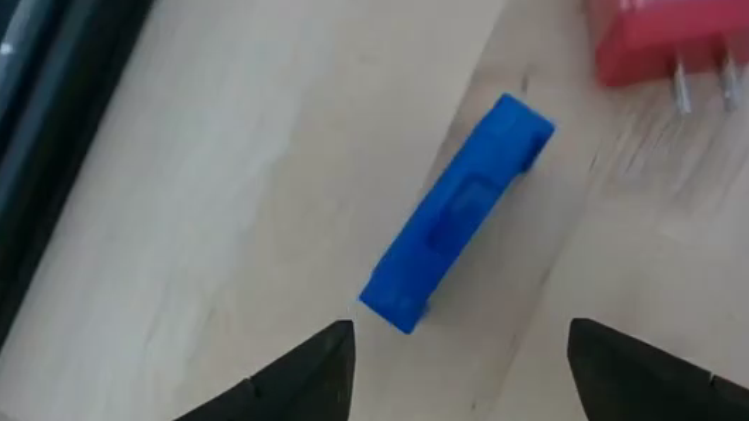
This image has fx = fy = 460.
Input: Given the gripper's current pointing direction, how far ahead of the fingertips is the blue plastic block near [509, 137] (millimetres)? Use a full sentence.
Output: The remaining forward travel before the fingers are even with the blue plastic block near [509, 137] is 12 mm.
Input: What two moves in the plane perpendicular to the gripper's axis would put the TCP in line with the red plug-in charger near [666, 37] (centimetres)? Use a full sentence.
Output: It's 5.1 cm right and 6.8 cm up in the gripper's frame.
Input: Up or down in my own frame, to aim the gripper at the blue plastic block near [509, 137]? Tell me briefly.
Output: Shift up.
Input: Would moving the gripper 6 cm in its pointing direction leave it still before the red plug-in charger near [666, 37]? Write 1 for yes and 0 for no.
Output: 0
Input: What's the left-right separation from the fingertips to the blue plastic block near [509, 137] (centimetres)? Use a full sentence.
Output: For the fingers to line up with the blue plastic block near [509, 137], the hand should shift 1.1 cm right.
